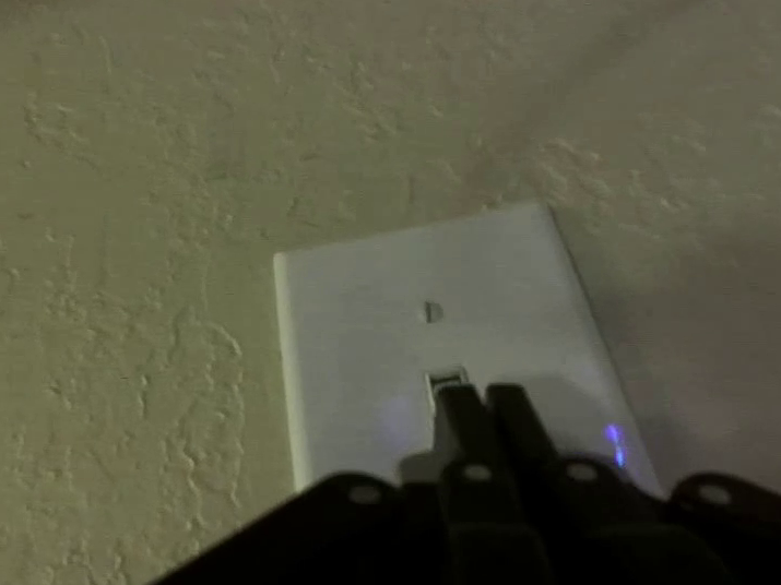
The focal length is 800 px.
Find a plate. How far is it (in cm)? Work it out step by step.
Pixel: (361, 331)
Edge pixels: (283, 379), (606, 345)
Size in pixels = √((606 − 283)² + (379 − 345)²) = 325 px
Physical size ≈ 8.2 cm
Depth = focal length × physical size / size in pixels = 800 × 8.2 / 325 = 20.2 cm
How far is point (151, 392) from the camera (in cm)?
21.6
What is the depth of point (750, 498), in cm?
11.9
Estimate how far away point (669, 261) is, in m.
0.212
